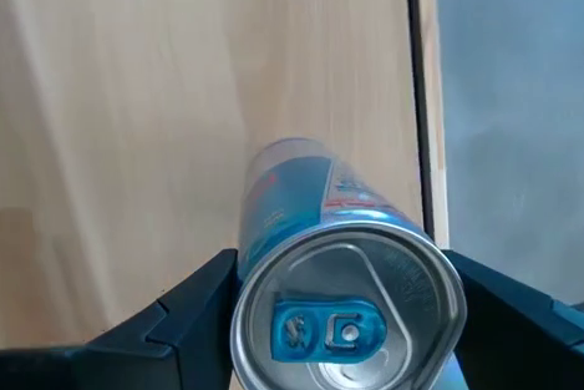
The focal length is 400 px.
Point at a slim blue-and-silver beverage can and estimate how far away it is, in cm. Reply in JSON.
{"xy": [340, 309], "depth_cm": 7.8}
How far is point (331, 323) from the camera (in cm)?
7.9
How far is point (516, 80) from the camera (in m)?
1.287
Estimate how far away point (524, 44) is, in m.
1.269
